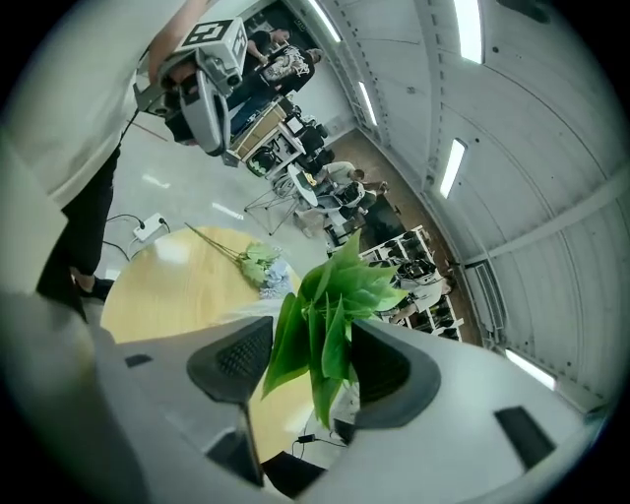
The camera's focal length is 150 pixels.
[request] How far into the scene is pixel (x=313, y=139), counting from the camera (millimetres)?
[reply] 2851 mm
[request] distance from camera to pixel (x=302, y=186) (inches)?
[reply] 55.1 in
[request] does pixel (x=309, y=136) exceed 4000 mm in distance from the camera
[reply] nope
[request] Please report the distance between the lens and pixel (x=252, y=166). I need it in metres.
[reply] 1.917 m
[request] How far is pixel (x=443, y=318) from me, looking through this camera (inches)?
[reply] 80.0 in
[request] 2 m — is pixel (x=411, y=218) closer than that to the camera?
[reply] nope
